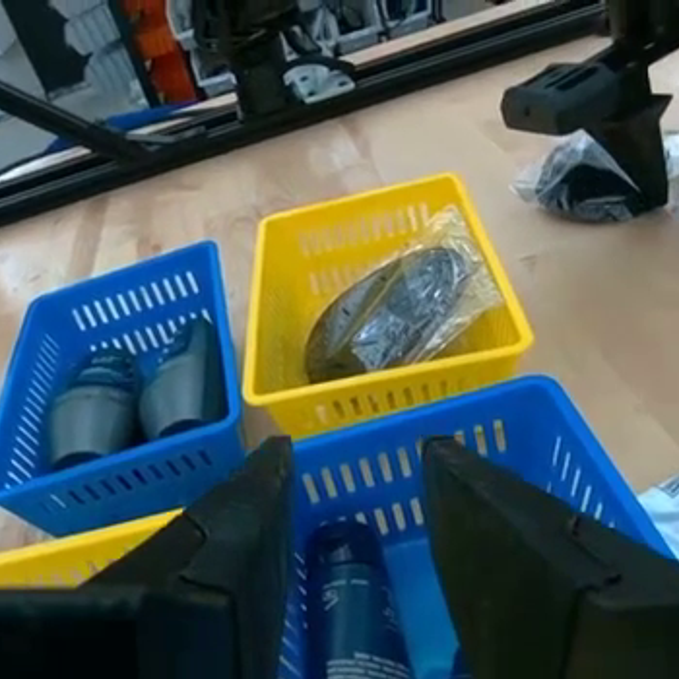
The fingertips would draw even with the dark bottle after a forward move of seven centimetres.
